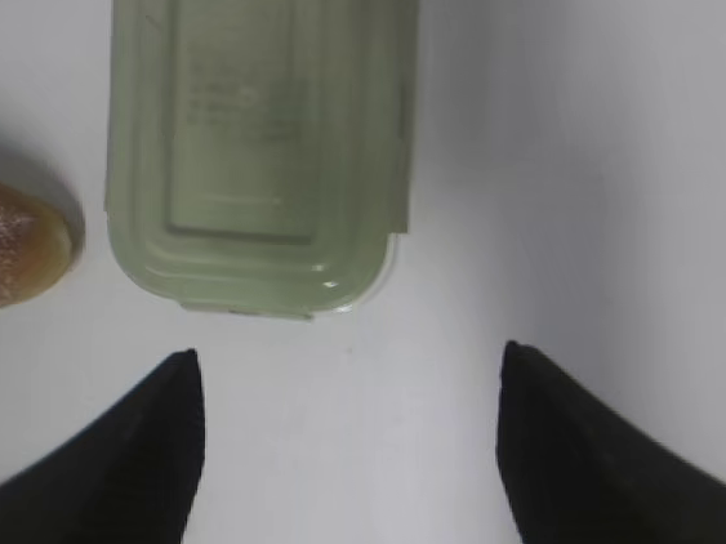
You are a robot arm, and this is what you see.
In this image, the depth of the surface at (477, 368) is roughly 0.27 metres.
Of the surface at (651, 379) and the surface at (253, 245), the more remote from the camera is the surface at (651, 379).
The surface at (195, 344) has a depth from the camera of 0.29 metres.
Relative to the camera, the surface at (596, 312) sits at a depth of 0.26 metres.
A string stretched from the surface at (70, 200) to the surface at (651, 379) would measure 0.26 metres.
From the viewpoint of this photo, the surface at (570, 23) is 0.25 metres away.
